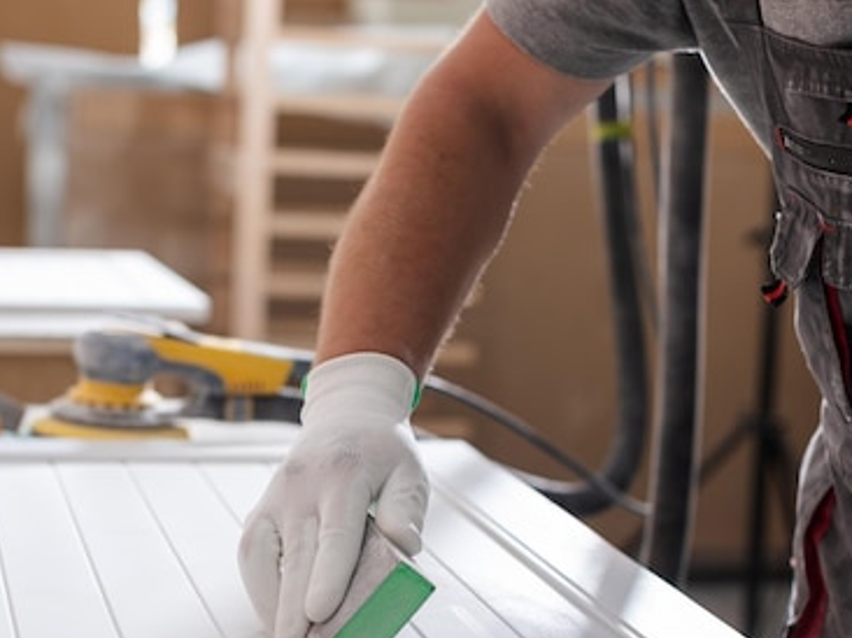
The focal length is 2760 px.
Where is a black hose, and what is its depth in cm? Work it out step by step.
Location: (678, 324)
Edge pixels: (669, 580), (692, 54)
Size in the image = √((692 - 669)² + (580 - 54)²) = 527 px
Actual size ≈ 42.1 cm
Distance = focal length × actual size / size in the image = 2760 × 42.1 / 527 = 220.5 cm
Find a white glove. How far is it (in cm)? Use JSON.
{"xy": [334, 494], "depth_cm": 156.6}
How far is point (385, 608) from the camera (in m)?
1.470
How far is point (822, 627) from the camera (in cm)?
177.3
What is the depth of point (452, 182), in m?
1.845
